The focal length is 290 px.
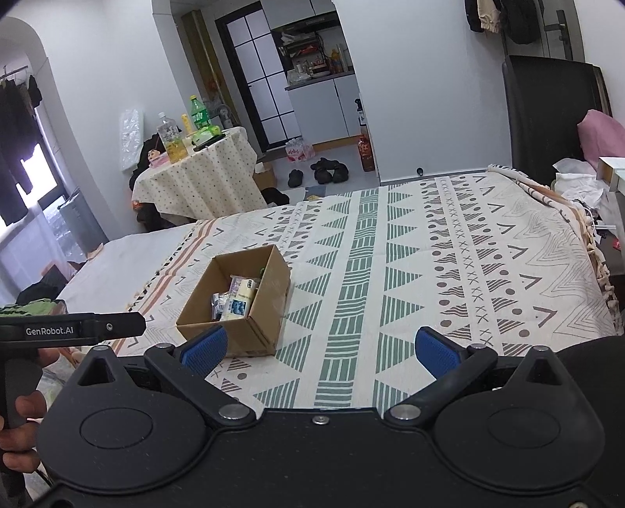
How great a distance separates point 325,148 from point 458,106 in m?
1.71

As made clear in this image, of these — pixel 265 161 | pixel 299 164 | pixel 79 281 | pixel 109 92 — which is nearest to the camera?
pixel 79 281

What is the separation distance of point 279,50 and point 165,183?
8.588ft

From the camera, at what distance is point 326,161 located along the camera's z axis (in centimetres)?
231.0

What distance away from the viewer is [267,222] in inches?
35.63

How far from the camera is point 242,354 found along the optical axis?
1.530 feet

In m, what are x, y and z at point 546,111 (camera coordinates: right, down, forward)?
(0.634, -0.409, 0.556)

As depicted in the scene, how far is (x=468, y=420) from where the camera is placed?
0.05 m

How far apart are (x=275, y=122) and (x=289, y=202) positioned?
1.80 meters

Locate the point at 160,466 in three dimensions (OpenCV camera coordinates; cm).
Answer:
(-2.8, 3.7, 3.5)

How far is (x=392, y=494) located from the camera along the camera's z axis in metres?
0.04

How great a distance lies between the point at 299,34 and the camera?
8.165 feet

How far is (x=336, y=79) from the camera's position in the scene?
96.04 inches

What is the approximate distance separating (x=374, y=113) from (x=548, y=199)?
1292mm

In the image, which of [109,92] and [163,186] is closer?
[163,186]

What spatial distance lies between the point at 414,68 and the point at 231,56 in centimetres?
257.6

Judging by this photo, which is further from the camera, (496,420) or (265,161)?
(265,161)

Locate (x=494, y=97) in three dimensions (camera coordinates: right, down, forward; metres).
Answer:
(1.013, -0.926, 1.286)

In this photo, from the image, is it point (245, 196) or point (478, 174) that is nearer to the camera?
point (478, 174)

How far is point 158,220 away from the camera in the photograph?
5.083 ft

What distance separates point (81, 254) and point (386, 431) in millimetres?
3019

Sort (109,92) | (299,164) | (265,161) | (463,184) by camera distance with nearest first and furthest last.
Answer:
(463,184), (109,92), (299,164), (265,161)

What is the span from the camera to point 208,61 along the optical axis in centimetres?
275.3
